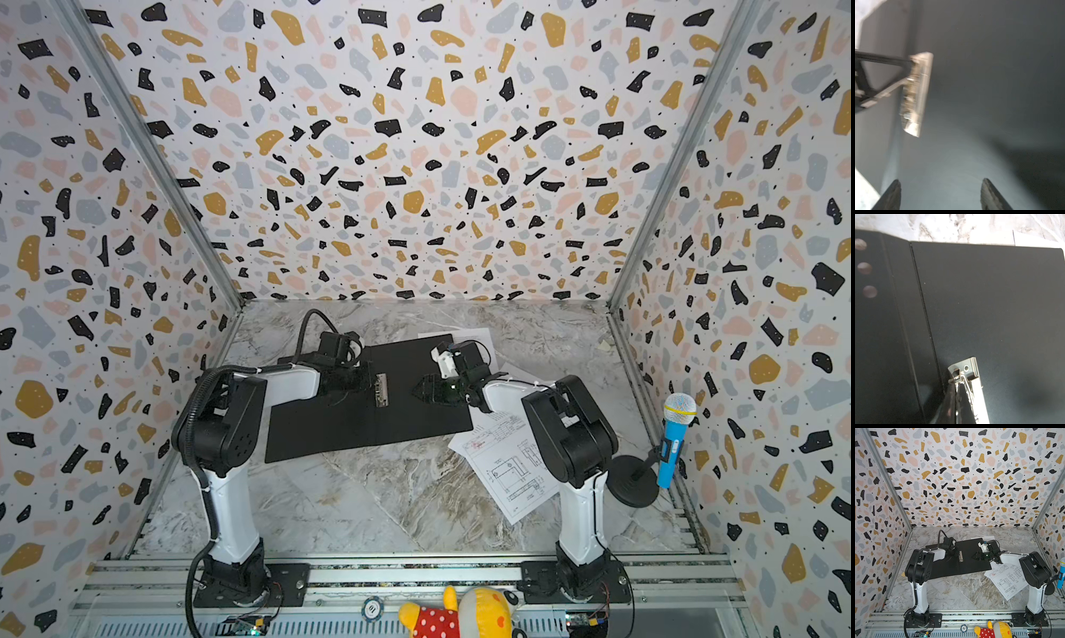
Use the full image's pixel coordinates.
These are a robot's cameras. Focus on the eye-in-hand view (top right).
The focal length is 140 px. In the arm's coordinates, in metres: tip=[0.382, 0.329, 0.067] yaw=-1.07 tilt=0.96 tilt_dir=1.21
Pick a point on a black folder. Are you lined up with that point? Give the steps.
Black folder: pixel (1028, 66)
Going straight down, the gripper lands at: (973, 173)
Gap right in the image: about 0.050 m
Gap up in the image: about 0.077 m
Image right, in the arm's axes = (cos(yaw), sin(yaw)) = (cos(-1.07), sin(-1.07)) = (0.480, -0.877)
Image up, in the arm's axes = (-sin(yaw), cos(yaw)) = (0.877, 0.480)
Move = gap right * image right + gap up * image up = 0.050 * (0.480, -0.877) + 0.077 * (0.877, 0.480) = (0.092, -0.007) m
Target = tip + move = (0.382, 0.329) + (0.092, -0.007) = (0.474, 0.322) m
Distance to move = sqrt(0.092^2 + (-0.007)^2) = 0.092 m
Lined up (within 0.02 m)? 0.092 >= 0.02, so no
